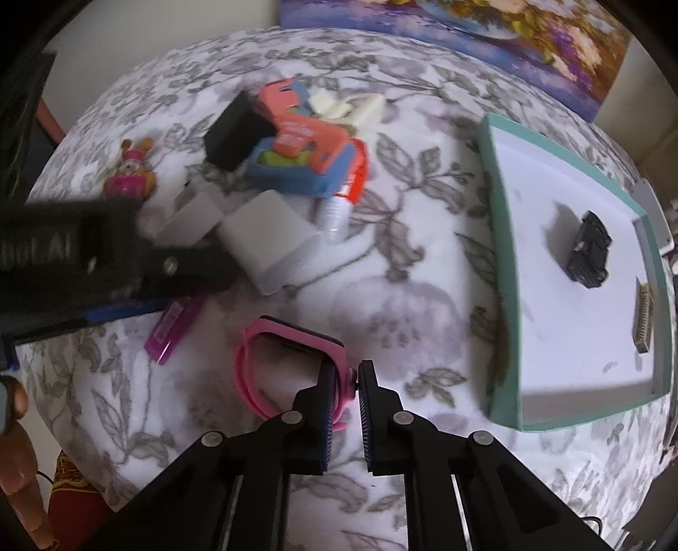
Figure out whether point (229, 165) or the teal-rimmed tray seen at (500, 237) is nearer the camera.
The teal-rimmed tray seen at (500, 237)
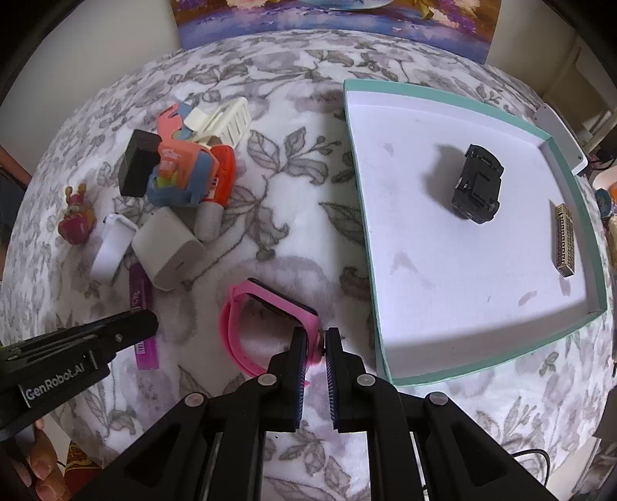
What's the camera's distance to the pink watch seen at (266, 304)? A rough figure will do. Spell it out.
Thirteen centimetres
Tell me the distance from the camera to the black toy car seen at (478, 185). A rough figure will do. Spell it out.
Thirteen centimetres
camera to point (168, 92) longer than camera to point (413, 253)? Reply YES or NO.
YES
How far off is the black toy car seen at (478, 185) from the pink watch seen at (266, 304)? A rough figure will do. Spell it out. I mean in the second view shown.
Sixteen centimetres
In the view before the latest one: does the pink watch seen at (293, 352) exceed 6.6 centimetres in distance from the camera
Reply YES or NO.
YES
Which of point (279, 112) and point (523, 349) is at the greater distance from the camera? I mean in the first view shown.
Point (279, 112)
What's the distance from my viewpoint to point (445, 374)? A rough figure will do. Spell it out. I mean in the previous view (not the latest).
Thirteen centimetres
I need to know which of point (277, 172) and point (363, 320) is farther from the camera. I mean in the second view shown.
Point (277, 172)
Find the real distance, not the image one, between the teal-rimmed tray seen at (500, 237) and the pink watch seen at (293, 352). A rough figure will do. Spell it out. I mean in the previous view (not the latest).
Fourteen centimetres
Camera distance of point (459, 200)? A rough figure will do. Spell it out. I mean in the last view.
Thirteen centimetres
